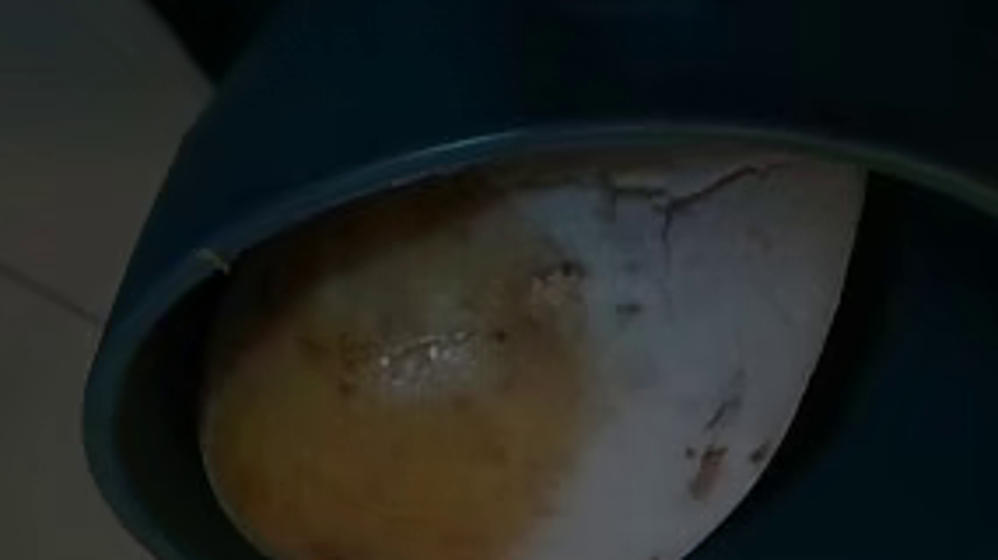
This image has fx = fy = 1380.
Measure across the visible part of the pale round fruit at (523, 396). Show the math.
Physical size ~ 5.4 cm
Endpoints: (197, 428), (818, 368)
Size in pixels = sqrt((818 - 197)**2 + (428 - 368)**2) = 624 px
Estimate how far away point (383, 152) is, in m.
0.078
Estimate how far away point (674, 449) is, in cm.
11.2
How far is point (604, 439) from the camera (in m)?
0.108
